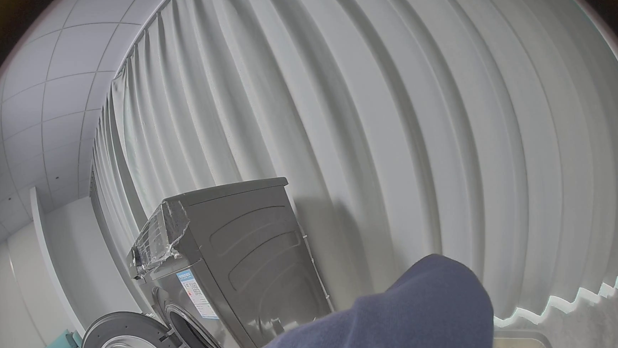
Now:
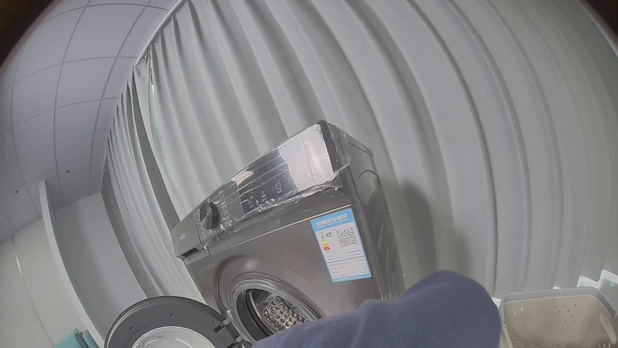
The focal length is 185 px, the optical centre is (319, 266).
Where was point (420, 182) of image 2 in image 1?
[348, 203]
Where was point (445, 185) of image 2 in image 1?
[380, 202]
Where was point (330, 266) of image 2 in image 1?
[197, 307]
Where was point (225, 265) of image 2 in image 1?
[157, 291]
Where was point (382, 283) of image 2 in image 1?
[232, 323]
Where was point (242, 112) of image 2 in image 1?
[196, 134]
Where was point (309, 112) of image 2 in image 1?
[246, 134]
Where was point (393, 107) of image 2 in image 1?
[320, 125]
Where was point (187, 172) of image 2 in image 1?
[156, 188]
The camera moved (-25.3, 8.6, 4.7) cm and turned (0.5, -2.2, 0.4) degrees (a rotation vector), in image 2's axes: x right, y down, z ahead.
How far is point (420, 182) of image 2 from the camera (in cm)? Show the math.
Same point in image 1: (348, 203)
Lens distortion: too large to triangulate
Depth by eye ≈ 61.8 cm
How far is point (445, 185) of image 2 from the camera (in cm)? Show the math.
Same point in image 1: (380, 202)
Lens distortion: too large to triangulate
Depth by eye ≈ 62.5 cm
